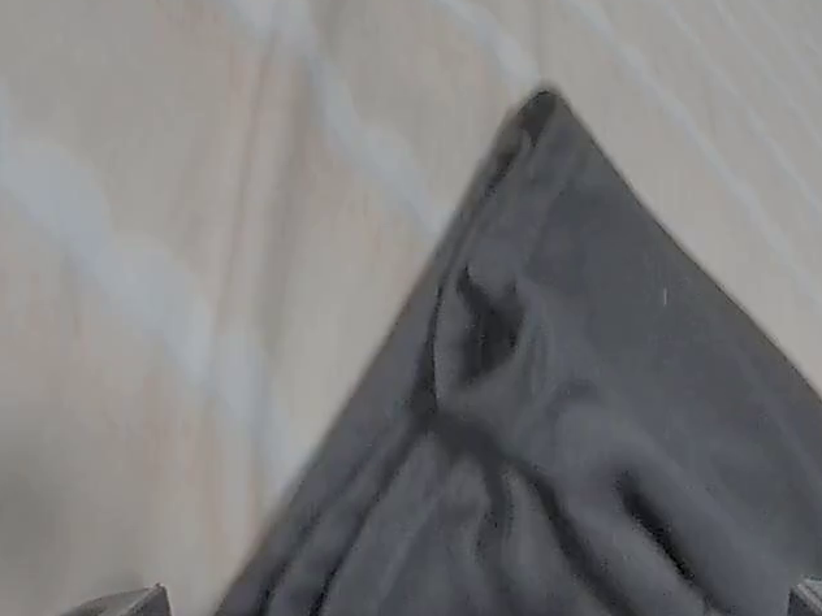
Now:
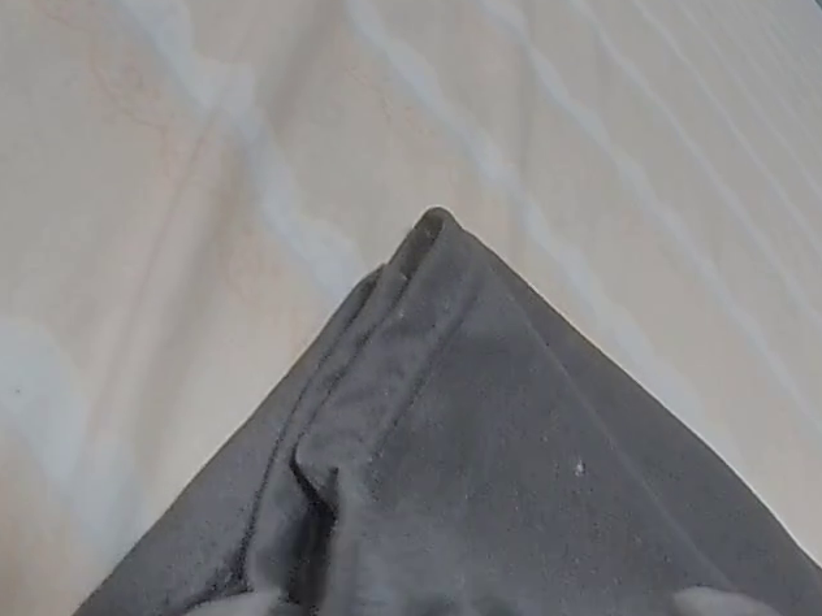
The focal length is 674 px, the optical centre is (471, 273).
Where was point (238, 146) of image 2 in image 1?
[298, 62]
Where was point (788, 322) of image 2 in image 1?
[781, 195]
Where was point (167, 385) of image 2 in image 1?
[273, 283]
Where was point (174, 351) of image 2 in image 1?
[275, 253]
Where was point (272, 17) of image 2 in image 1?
out of view
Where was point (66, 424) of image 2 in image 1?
[196, 326]
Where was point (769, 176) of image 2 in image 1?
[757, 55]
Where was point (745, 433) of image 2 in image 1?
[749, 296]
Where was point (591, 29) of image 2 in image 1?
out of view
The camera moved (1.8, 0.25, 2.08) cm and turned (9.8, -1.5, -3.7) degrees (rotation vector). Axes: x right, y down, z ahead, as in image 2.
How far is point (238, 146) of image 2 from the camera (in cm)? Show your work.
Same point in image 1: (298, 62)
Lens distortion: too large to triangulate
Depth by eye ≈ 15.5 cm
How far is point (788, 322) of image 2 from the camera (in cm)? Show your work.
Same point in image 1: (781, 195)
Lens distortion: too large to triangulate
Depth by eye ≈ 32.3 cm
